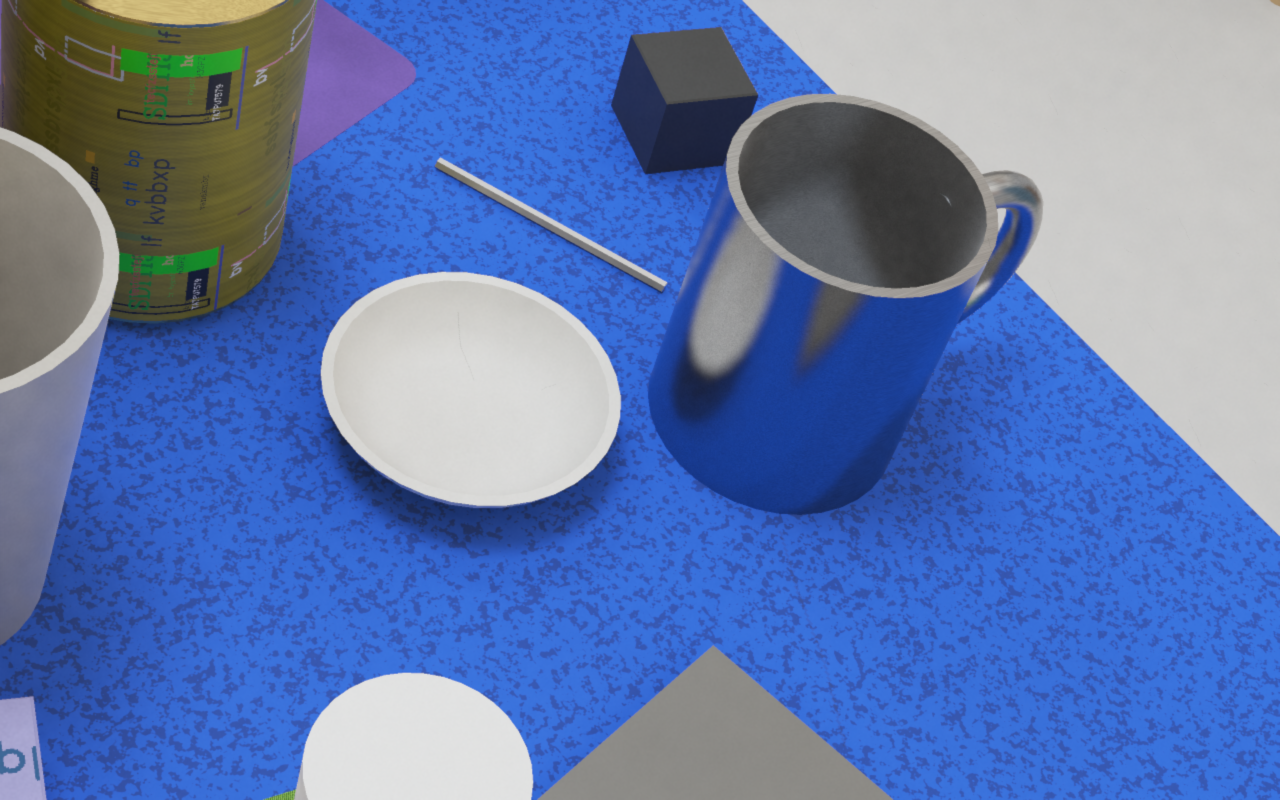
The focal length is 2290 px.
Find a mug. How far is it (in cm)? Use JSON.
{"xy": [810, 345], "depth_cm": 55.2}
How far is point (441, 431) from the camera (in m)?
0.588
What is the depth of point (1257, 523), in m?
0.637
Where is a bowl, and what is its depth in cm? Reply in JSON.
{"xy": [470, 389], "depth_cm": 59.9}
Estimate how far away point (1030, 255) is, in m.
1.791
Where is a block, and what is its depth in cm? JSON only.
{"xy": [682, 98], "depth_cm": 65.3}
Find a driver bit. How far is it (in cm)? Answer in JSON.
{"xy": [551, 225], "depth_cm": 64.6}
